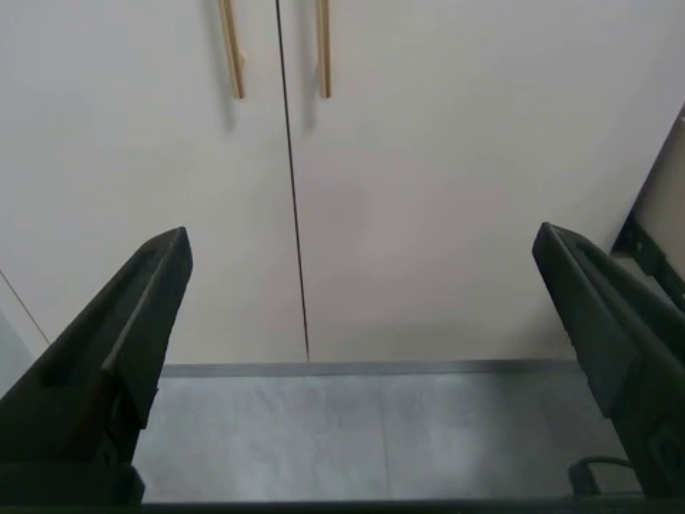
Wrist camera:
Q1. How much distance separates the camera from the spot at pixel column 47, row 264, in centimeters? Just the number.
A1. 60.0

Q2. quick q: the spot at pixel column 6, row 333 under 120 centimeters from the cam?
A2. yes

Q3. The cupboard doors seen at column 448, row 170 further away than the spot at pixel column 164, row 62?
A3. yes

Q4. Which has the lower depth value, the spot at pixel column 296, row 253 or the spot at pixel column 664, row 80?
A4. spot at pixel column 664, row 80

